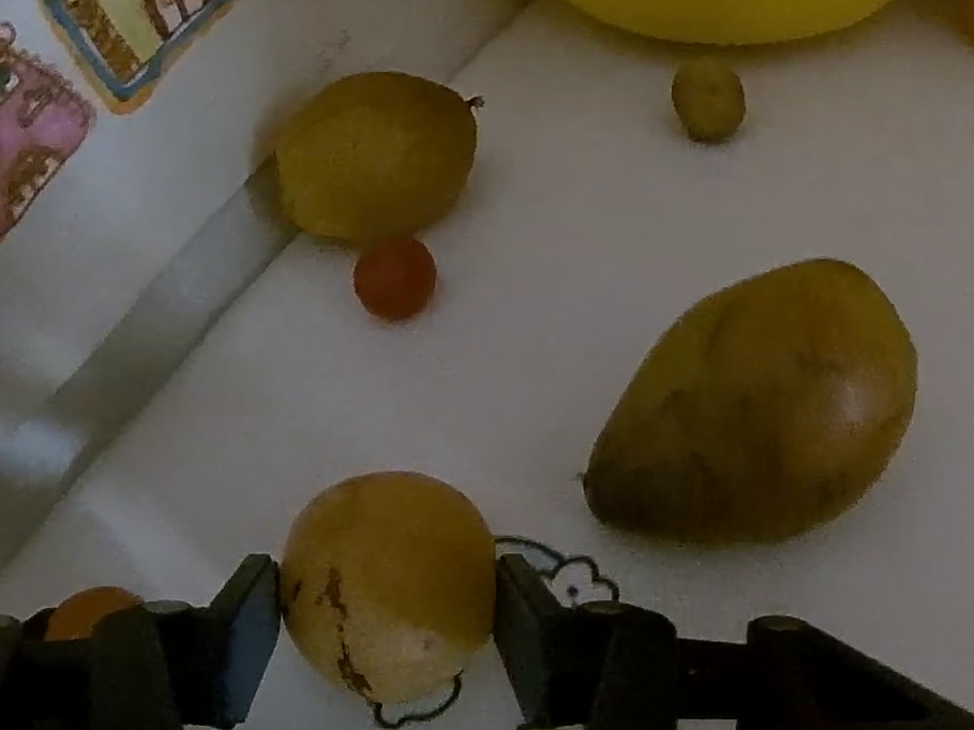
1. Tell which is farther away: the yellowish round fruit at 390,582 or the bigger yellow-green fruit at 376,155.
the bigger yellow-green fruit
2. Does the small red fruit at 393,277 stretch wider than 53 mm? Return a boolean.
false
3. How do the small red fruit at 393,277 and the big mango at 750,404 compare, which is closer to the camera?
the big mango
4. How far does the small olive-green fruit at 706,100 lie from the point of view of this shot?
about 0.234 m
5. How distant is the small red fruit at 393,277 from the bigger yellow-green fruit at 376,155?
about 0.039 m
